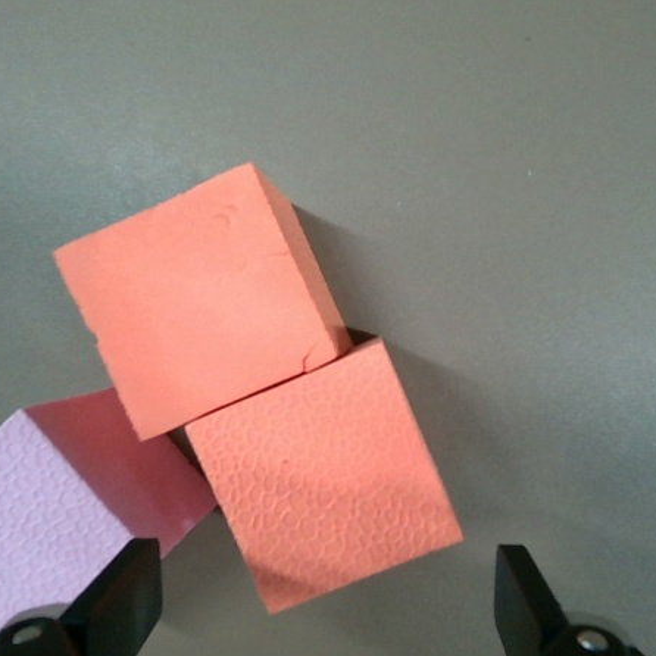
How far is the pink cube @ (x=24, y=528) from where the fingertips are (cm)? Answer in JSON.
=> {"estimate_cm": 8.7}
